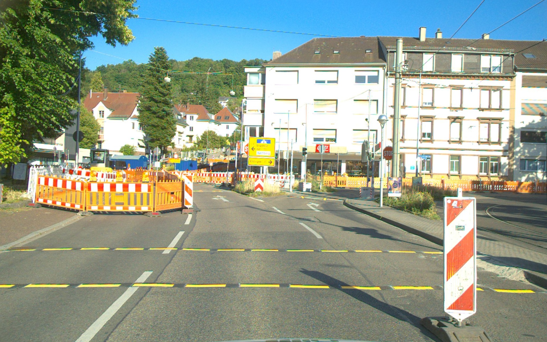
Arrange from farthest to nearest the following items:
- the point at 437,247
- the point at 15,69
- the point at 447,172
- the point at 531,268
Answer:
the point at 447,172 > the point at 15,69 > the point at 437,247 > the point at 531,268

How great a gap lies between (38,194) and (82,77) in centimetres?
1242

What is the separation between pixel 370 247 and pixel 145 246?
4526 millimetres

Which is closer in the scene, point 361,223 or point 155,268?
point 155,268

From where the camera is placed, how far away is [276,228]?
472 inches

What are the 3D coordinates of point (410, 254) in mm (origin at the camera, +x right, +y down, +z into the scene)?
(2504, 1555, 8687)

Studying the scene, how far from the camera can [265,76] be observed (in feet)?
164

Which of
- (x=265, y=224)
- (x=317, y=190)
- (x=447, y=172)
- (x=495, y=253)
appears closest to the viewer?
(x=495, y=253)

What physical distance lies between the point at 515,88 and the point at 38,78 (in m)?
45.9

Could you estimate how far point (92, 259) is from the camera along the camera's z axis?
7.76 meters

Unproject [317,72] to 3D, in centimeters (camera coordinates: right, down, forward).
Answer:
(420, -981, 4925)

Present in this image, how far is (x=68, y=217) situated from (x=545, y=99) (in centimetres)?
4846

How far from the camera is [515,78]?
47.6 meters

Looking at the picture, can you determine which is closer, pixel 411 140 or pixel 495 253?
pixel 495 253

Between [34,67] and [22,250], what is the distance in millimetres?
9599

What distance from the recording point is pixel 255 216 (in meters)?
15.5

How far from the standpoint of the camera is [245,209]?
18.4 metres

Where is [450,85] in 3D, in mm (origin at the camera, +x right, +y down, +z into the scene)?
(17933, -8137, 47782)

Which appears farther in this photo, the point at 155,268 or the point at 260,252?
the point at 260,252

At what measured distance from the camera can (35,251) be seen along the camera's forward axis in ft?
27.7

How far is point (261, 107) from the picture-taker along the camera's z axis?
50.8 metres

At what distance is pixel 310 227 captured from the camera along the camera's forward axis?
12.5 meters

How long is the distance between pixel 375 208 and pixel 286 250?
10.4m
